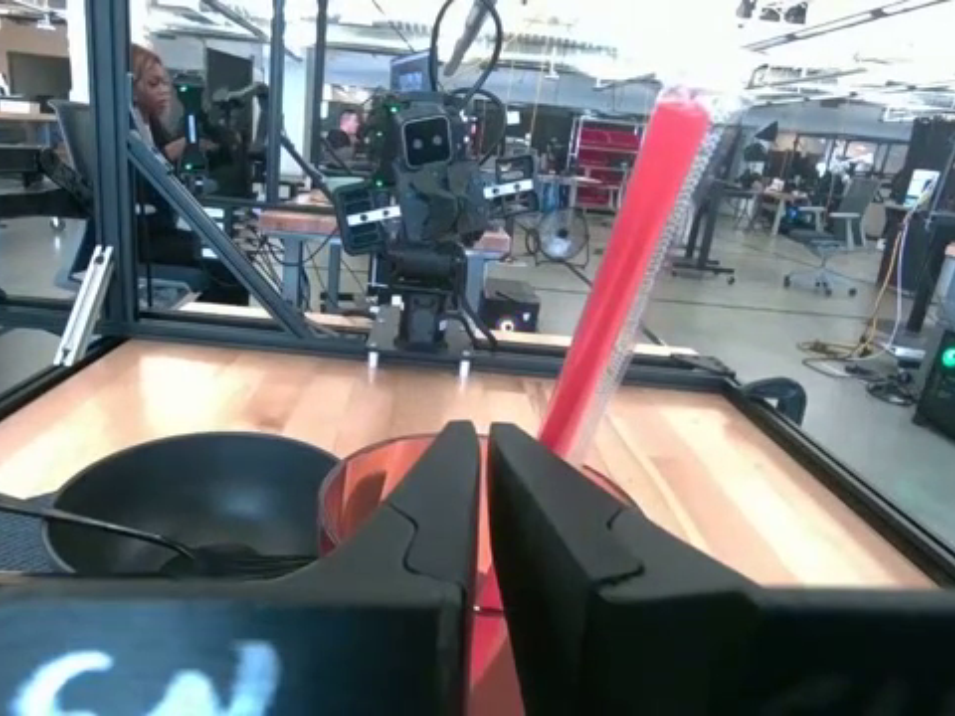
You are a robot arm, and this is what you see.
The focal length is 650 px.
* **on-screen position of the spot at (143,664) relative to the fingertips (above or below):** below
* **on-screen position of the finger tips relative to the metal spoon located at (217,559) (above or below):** above
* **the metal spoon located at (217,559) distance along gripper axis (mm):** 195
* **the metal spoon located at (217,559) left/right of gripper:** left
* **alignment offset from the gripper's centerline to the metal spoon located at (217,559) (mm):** left by 119, then down by 176
